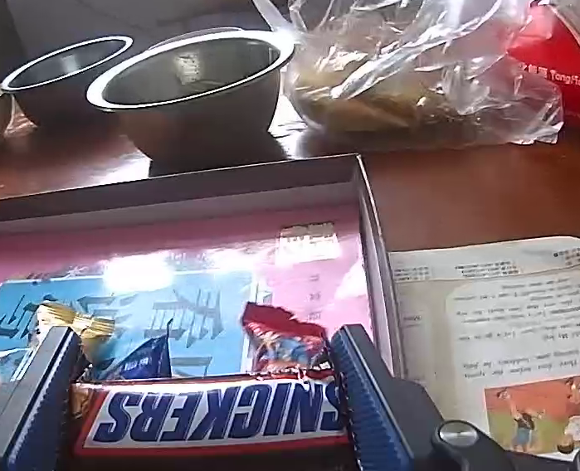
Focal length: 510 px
sensor-to-point at x=18, y=404 distance - 8.0 centimeters
the point at x=77, y=206 vs the point at x=407, y=469 nearer - the point at x=407, y=469
closest to lens, the point at x=196, y=183 or the point at x=391, y=307 - the point at x=391, y=307
depth at the point at x=541, y=26 - 34.3 centimeters
3D dist the point at x=391, y=307 to the point at x=269, y=171 - 13.4 centimeters
